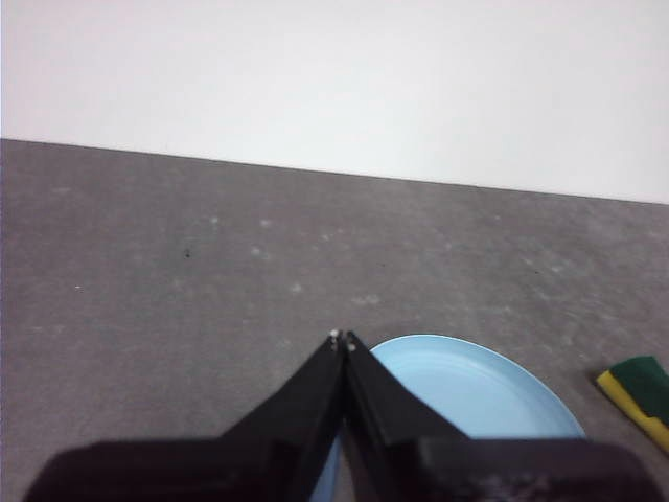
What's the distance between the gripper's fingertips and the plate @ (470, 390)?
33.5 cm.

What's the distance between the gripper's fingertips and the sponge @ (640, 392)?
42.2 cm.

